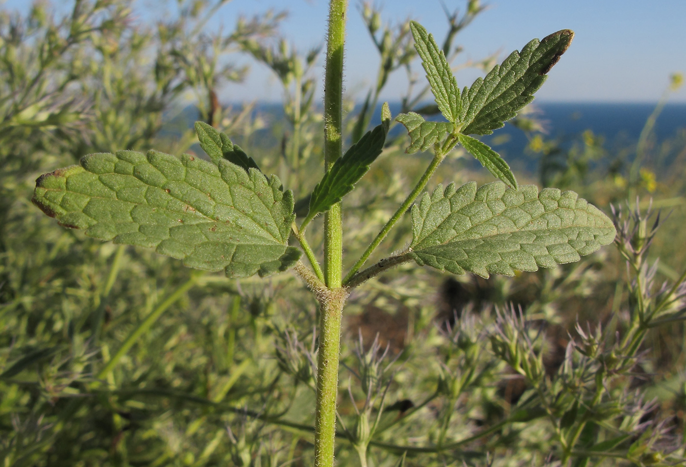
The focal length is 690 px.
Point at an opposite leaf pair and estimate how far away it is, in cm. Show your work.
Location: (263, 208)
Opposite edges: (41, 208), (601, 212)
Apparent size = √((601 − 41)² + (212 − 208)²) = 560 px
True size ≈ 8.9 cm
Distance = focal length × true size / apparent size = 690 × 8.9 / 560 = 11.0 cm
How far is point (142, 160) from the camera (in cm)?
10.6
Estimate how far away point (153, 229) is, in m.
0.103
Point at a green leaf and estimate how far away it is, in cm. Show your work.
Location: (176, 209)
Opposite edges: (36, 180), (289, 231)
Apparent size = √((289 − 36)² + (231 − 180)²) = 258 px
True size ≈ 4.0 cm
Distance = focal length × true size / apparent size = 690 × 4.0 / 258 = 10.7 cm
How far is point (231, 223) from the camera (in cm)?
11.0
